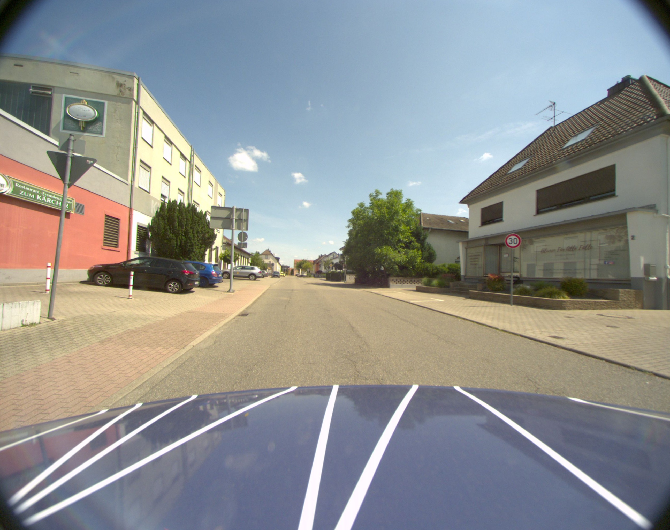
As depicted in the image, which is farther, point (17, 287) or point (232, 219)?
point (232, 219)

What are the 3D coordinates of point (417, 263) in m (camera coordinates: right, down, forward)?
(8.19, -0.45, 23.89)

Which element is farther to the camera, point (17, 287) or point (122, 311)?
point (17, 287)

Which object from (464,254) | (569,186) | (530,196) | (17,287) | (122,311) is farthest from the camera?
(464,254)

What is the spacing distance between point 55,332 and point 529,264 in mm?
19197

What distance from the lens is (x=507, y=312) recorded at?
8942mm

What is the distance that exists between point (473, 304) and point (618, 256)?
614 cm

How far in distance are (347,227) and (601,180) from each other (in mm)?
22198

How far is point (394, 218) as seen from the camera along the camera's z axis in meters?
23.6

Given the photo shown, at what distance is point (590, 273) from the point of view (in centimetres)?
1095

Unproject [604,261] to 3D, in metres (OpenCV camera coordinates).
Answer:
(11.93, -0.26, 10.47)

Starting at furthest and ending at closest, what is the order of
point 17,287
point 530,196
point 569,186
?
1. point 530,196
2. point 569,186
3. point 17,287

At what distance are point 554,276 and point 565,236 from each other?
2102mm

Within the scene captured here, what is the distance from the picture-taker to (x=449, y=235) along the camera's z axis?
86.0ft

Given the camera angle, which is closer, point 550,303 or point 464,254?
point 550,303

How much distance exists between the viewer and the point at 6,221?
740 centimetres

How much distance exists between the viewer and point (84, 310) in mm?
6470

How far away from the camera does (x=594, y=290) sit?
10780 mm

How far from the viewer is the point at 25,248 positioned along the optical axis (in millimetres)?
7991

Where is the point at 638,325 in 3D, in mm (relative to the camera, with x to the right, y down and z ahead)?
(8417, 1607, 6556)

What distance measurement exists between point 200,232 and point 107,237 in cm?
458

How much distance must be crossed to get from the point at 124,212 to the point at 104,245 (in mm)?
2197

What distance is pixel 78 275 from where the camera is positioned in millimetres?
9950
